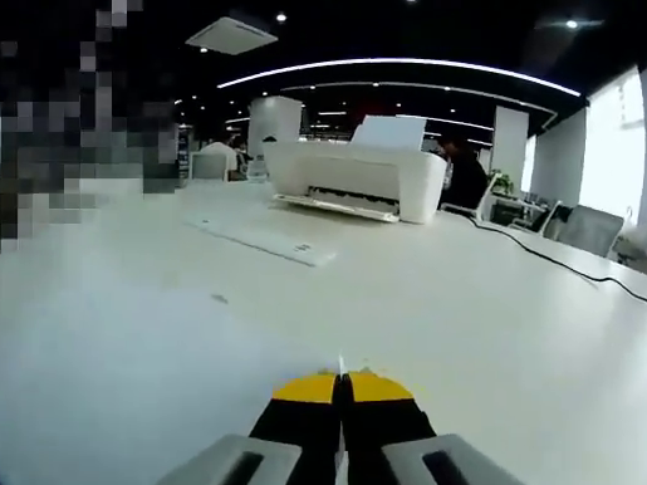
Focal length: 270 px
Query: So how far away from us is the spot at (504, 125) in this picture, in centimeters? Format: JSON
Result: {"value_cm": 383.8}
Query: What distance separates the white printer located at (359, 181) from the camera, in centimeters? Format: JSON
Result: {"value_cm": 58.3}
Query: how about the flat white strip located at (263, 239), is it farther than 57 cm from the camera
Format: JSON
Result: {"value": false}
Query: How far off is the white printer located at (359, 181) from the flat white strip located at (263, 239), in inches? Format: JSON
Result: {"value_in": 12.2}
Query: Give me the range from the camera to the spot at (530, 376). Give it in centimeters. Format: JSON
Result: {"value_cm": 11.9}
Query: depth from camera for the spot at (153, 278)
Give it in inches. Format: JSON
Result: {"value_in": 8.8}
